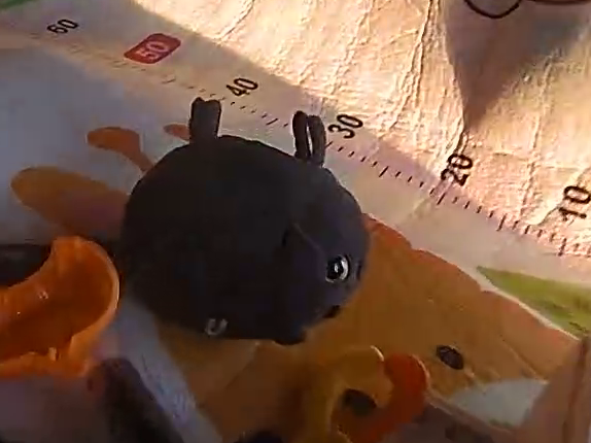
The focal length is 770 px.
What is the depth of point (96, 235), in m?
0.316
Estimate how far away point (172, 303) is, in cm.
27.4
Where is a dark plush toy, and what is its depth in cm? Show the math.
Location: (243, 240)
Endpoints: (126, 207), (366, 238)
Apparent span = √((366 - 126)² + (238 - 207)²) = 242 px
Physical span ≈ 8.7 cm
Distance from the camera = focal length · physical span / apparent span = 770 · 8.7 / 242 = 27.7 cm
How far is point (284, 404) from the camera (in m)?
0.277
